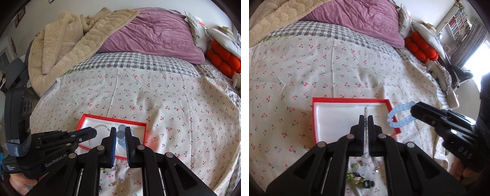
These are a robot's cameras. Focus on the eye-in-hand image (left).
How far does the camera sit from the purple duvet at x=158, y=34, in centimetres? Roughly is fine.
43 cm

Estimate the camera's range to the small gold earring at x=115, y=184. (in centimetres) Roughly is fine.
18 cm

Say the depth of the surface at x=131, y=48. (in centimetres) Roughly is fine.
49 cm

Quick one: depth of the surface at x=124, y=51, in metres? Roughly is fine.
0.51 m

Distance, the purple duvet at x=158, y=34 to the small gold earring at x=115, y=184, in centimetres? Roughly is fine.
75 cm

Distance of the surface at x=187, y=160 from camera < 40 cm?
Yes

